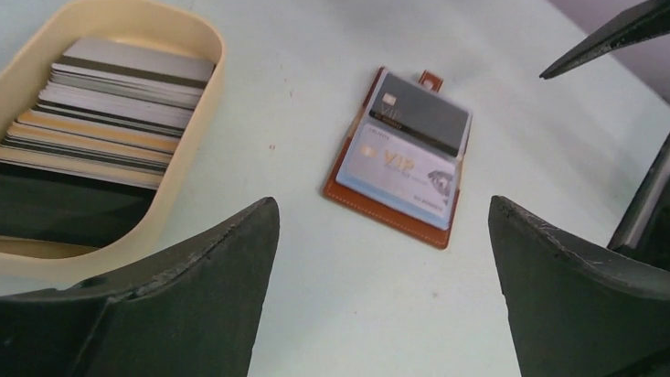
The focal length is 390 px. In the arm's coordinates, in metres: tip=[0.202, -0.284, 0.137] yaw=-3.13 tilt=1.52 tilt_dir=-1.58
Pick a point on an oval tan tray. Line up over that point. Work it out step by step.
Oval tan tray: at (120, 17)
Going straight down, the gripper lands at: (313, 302)
Gap right in the image: about -0.166 m
Gap up in the image: about 0.174 m
Image right, in the arm's axes = (cos(yaw), sin(yaw)) = (cos(-3.13), sin(-3.13)) = (-1.000, -0.012)
Image up, in the arm's axes = (-sin(yaw), cos(yaw)) = (0.012, -1.000)
Move = gap right * image right + gap up * image up = -0.166 * (-1.000, -0.012) + 0.174 * (0.012, -1.000) = (0.168, -0.172) m
New position = tip + move = (0.202, -0.284) + (0.168, -0.172) = (0.370, -0.456) m
Distance to move = sqrt(0.168^2 + (-0.172)^2) = 0.240 m
Lined up before the move (within 0.02 m)? 0.240 >= 0.02, so no
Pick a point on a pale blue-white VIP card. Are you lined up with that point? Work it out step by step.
Pale blue-white VIP card: at (398, 173)
Going straight down, the gripper lands at: (313, 302)
Gap right in the image: about 0.054 m
Gap up in the image: about 0.102 m
Image right, in the arm's axes = (cos(yaw), sin(yaw)) = (cos(-3.13), sin(-3.13)) = (-1.000, -0.012)
Image up, in the arm's axes = (-sin(yaw), cos(yaw)) = (0.012, -1.000)
Move = gap right * image right + gap up * image up = 0.054 * (-1.000, -0.012) + 0.102 * (0.012, -1.000) = (-0.053, -0.103) m
New position = tip + move = (0.202, -0.284) + (-0.053, -0.103) = (0.149, -0.387) m
Distance to move = sqrt((-0.053)^2 + (-0.103)^2) = 0.116 m
Lined up (within 0.02 m)? 0.116 >= 0.02, so no
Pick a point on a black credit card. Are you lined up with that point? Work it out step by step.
Black credit card: at (409, 107)
Going straight down, the gripper lands at: (313, 302)
Gap right in the image: about 0.064 m
Gap up in the image: about 0.172 m
Image right, in the arm's axes = (cos(yaw), sin(yaw)) = (cos(-3.13), sin(-3.13)) = (-1.000, -0.012)
Image up, in the arm's axes = (-sin(yaw), cos(yaw)) = (0.012, -1.000)
Move = gap right * image right + gap up * image up = 0.064 * (-1.000, -0.012) + 0.172 * (0.012, -1.000) = (-0.062, -0.173) m
New position = tip + move = (0.202, -0.284) + (-0.062, -0.173) = (0.140, -0.457) m
Distance to move = sqrt((-0.062)^2 + (-0.173)^2) = 0.184 m
Lined up (within 0.02 m)? 0.184 >= 0.02, so no
